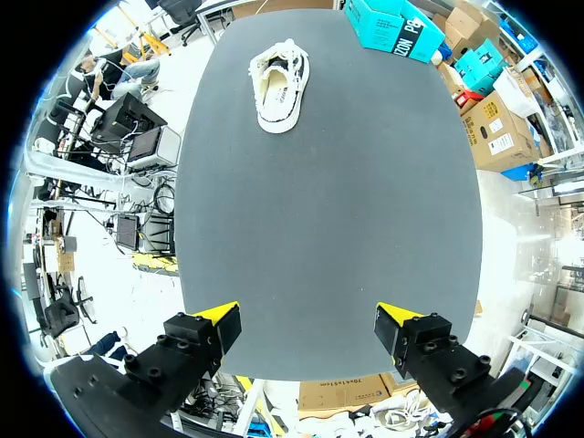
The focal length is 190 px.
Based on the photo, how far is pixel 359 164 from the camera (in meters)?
0.327

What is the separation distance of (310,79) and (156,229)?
109.2 cm

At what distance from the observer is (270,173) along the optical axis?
1.083 feet

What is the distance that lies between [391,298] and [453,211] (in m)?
0.233

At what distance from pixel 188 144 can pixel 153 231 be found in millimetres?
831

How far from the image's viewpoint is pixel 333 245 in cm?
32.7

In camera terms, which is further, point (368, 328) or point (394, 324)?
point (368, 328)

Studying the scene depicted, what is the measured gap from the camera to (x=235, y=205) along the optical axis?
33.0 cm

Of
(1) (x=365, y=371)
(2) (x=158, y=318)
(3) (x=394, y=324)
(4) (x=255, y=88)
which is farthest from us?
(2) (x=158, y=318)

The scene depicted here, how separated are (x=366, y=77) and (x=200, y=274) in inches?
22.58

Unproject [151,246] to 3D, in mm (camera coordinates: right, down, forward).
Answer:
(-874, 83, 843)

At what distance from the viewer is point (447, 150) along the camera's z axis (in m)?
0.325

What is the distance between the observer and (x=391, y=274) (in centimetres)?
32.5

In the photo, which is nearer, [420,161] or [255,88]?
[255,88]

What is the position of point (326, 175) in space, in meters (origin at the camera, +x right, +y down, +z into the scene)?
(0.038, -0.100, 0.328)

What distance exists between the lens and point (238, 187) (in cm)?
33.1

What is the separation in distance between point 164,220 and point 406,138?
4.111 ft

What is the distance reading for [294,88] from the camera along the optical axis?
27.4cm

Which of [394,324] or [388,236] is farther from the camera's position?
[388,236]

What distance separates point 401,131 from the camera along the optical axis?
0.327 m

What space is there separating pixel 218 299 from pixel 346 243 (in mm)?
264

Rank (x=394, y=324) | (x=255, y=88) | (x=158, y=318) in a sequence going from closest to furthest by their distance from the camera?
(x=394, y=324) < (x=255, y=88) < (x=158, y=318)

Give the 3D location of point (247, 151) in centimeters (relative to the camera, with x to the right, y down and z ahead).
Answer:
(-10.8, -15.3, 33.1)
